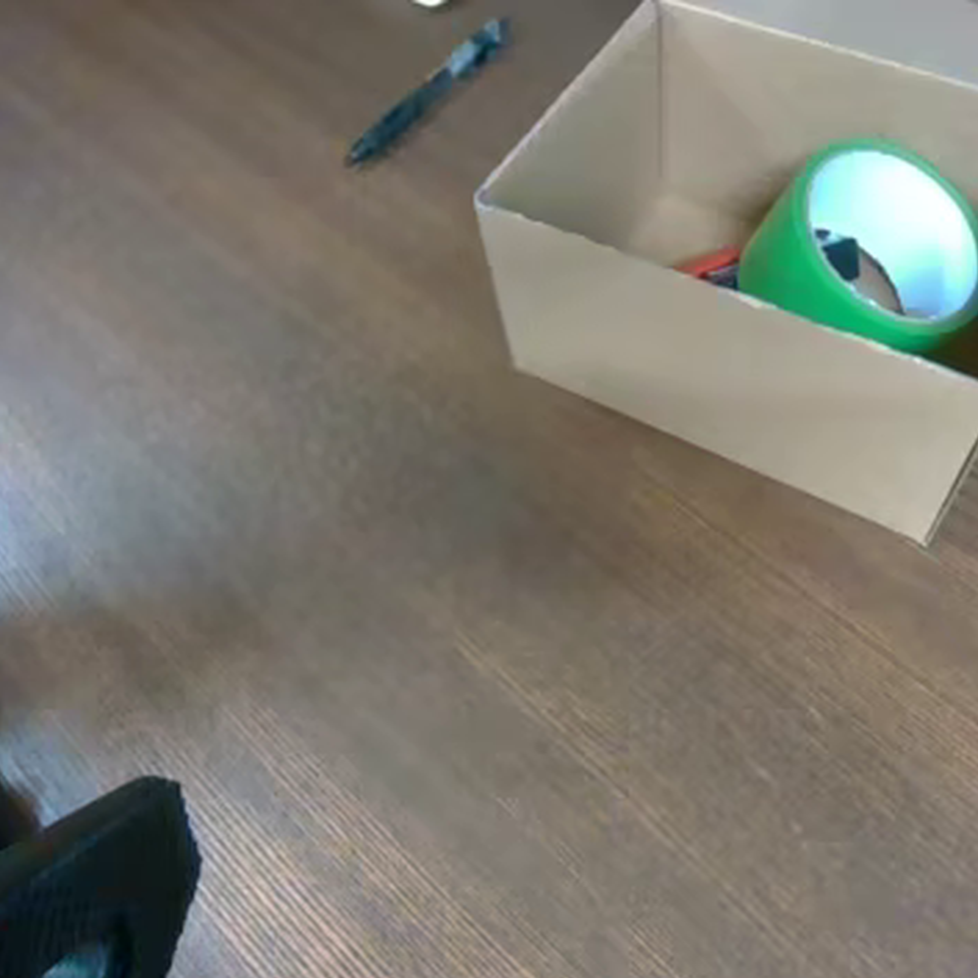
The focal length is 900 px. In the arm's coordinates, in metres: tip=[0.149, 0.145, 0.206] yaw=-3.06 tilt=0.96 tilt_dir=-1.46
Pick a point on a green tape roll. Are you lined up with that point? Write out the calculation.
Green tape roll: pixel (871, 195)
Going straight down, the gripper lands at: (650, 957)
Offset right in the picture ~ 0.094 m
Offset up in the picture ~ 0.273 m
Picture right, in the arm's axes = (cos(yaw), sin(yaw)) = (cos(-3.06), sin(-3.06)) = (-0.997, -0.082)
Picture up, in the arm's axes = (-sin(yaw), cos(yaw)) = (0.082, -0.997)
Move = offset right * picture right + offset up * picture up = 0.094 * (-0.997, -0.082) + 0.273 * (0.082, -0.997) = (-0.071, -0.280) m
Target = tip + move = (0.149, 0.145) + (-0.071, -0.280) = (0.078, -0.135) m
Length of the move = sqrt((-0.071)**2 + (-0.280)**2) = 0.289 m
Lined up (within 0.02 m)? 0.289 >= 0.02, so no
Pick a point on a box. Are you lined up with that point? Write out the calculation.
Box: pixel (730, 81)
Going straight down, the gripper lands at: (650, 957)
Offset right in the picture ~ 0.040 m
Offset up in the picture ~ 0.343 m
Picture right, in the arm's axes = (cos(yaw), sin(yaw)) = (cos(-3.06), sin(-3.06)) = (-0.997, -0.082)
Picture up, in the arm's axes = (-sin(yaw), cos(yaw)) = (0.082, -0.997)
Move = offset right * picture right + offset up * picture up = 0.040 * (-0.997, -0.082) + 0.343 * (0.082, -0.997) = (-0.012, -0.345) m
Target = tip + move = (0.149, 0.145) + (-0.012, -0.345) = (0.137, -0.200) m
Length of the move = sqrt((-0.012)**2 + (-0.345)**2) = 0.345 m
Lined up (within 0.02 m)? 0.345 >= 0.02, so no
